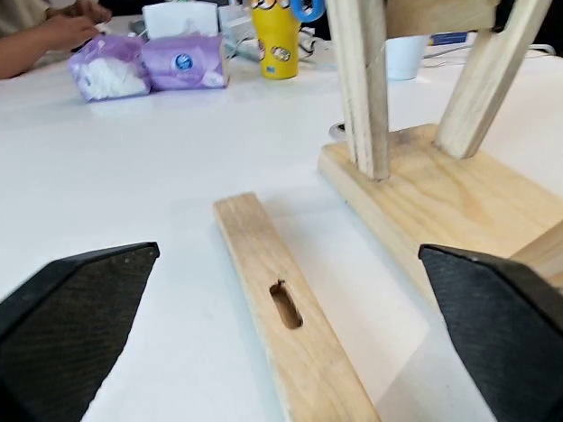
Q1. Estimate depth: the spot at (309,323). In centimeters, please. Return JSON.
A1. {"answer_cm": 13.4}

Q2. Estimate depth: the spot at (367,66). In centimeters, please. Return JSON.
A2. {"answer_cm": 17.1}

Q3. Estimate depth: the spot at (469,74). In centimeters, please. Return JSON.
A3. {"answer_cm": 21.5}

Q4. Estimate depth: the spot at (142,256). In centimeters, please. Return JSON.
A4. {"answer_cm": 8.6}

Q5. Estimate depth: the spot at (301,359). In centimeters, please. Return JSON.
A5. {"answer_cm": 12.1}

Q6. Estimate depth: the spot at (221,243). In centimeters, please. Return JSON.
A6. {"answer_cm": 20.2}

